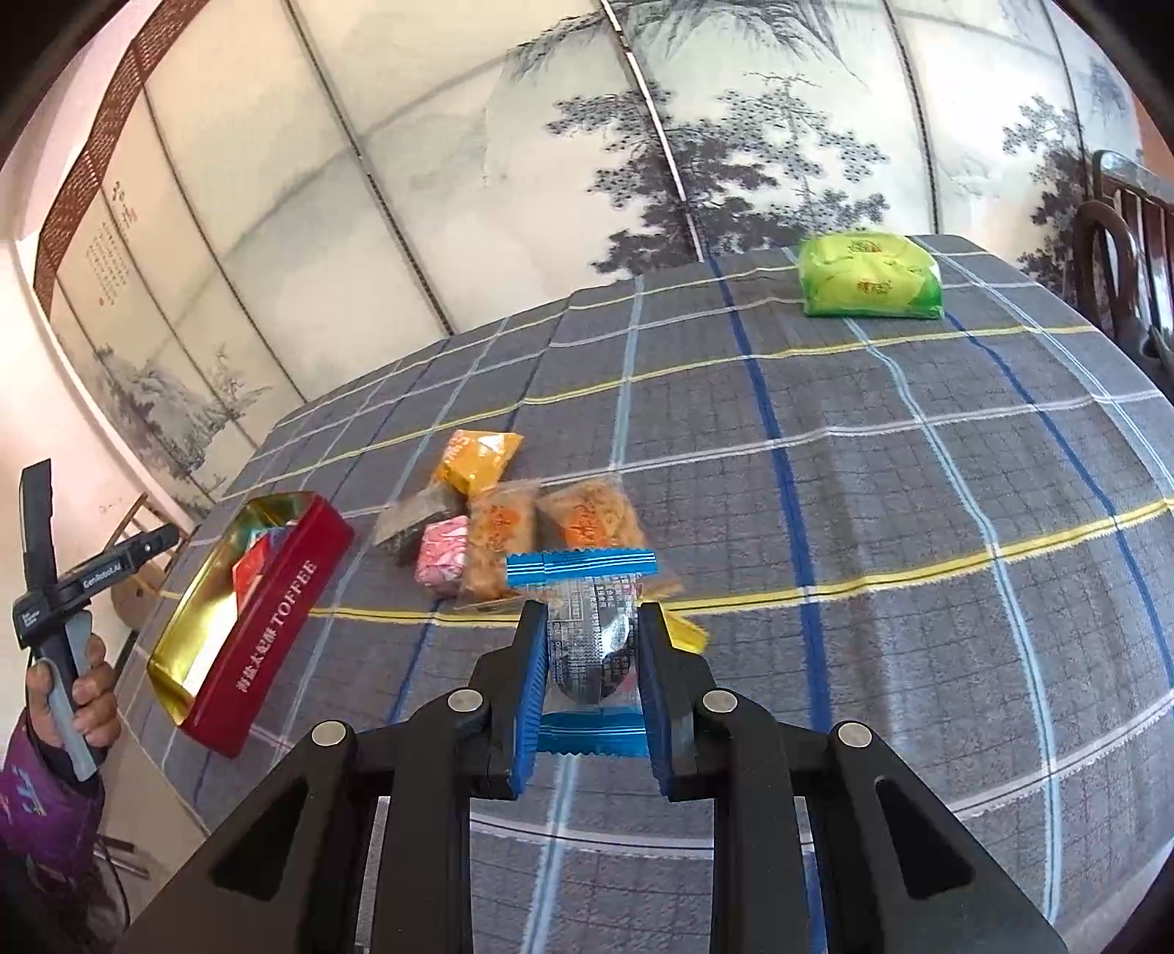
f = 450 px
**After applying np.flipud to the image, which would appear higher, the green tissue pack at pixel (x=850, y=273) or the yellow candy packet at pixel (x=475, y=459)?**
the yellow candy packet

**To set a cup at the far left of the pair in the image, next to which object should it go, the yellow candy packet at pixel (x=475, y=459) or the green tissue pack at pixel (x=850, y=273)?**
the yellow candy packet

